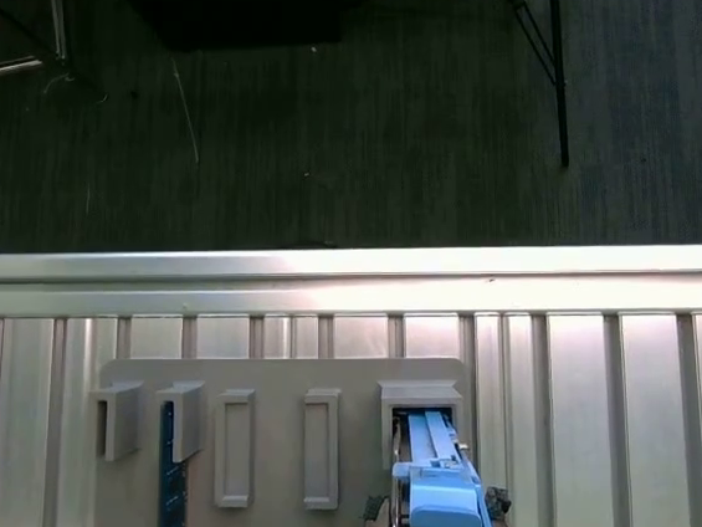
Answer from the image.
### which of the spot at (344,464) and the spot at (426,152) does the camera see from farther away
The spot at (426,152)

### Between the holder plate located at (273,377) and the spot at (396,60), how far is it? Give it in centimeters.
About 95.5 cm

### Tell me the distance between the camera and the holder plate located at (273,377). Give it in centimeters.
About 26.2 cm

